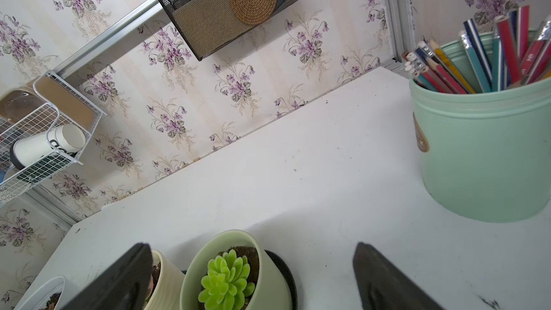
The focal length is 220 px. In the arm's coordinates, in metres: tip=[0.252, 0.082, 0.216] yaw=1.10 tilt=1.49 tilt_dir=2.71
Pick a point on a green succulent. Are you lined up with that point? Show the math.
Green succulent: at (225, 293)
Spot straight below the gripper: below the picture
Gap right in the picture ≈ -0.087 m
Gap up in the picture ≈ 0.052 m
Picture right, in the arm's axes = (cos(yaw), sin(yaw)) = (cos(1.10), sin(1.10)) = (0.454, 0.891)
Picture up, in the arm's axes = (-sin(yaw), cos(yaw)) = (-0.891, 0.454)
Move = gap right × picture right + gap up × picture up = -0.087 × (0.454, 0.891) + 0.052 × (-0.891, 0.454) = (-0.086, -0.054) m
New position = tip + move = (0.252, 0.082) + (-0.086, -0.054) = (0.166, 0.028) m
Length of the move = √((-0.086)² + (-0.054)²) = 0.102 m
Lined up (within 0.02 m)? 0.102 ≥ 0.02, so no
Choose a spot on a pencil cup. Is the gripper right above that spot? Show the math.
Pencil cup: at (485, 137)
Spot straight below the gripper: below the picture
Gap right in the picture ≈ 0.179 m
Gap up in the picture ≈ 0.105 m
Picture right, in the arm's axes = (cos(yaw), sin(yaw)) = (cos(1.10), sin(1.10)) = (0.454, 0.891)
Picture up, in the arm's axes = (-sin(yaw), cos(yaw)) = (-0.891, 0.454)
Move = gap right × picture right + gap up × picture up = 0.179 × (0.454, 0.891) + 0.105 × (-0.891, 0.454) = (-0.012, 0.207) m
New position = tip + move = (0.252, 0.082) + (-0.012, 0.207) = (0.240, 0.289) m
Length of the move = √((-0.012)² + 0.207²) = 0.207 m
Lined up (within 0.02 m)? 0.207 ≥ 0.02, so no
